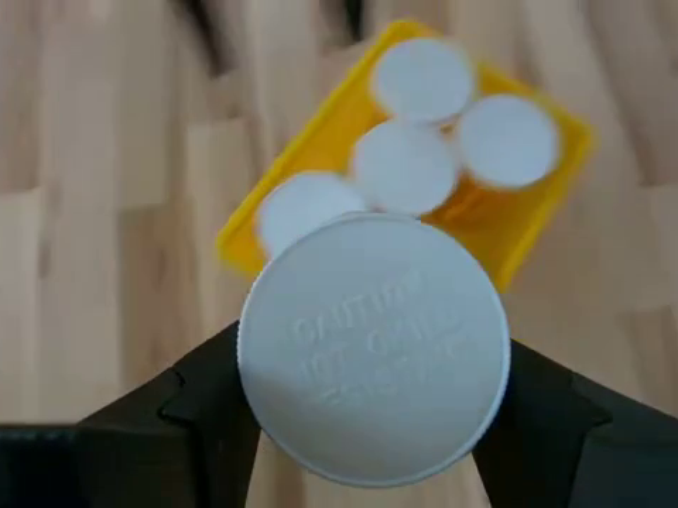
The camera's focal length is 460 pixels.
Do you have the basket in sight? True or false?
true

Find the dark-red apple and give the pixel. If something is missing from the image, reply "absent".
absent

